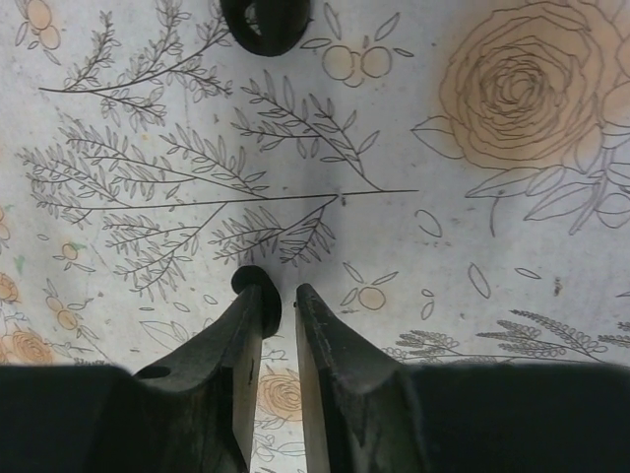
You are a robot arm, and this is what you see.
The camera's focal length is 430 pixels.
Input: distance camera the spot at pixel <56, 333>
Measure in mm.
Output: Approximately 206 millimeters.
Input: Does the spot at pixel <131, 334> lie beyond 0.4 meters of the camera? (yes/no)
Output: no
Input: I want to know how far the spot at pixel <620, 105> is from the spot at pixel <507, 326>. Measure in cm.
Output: Approximately 7.0 centimeters.
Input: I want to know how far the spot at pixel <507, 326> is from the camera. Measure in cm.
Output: It's about 14.1 centimeters away.
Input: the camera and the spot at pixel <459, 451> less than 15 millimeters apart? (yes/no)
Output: no
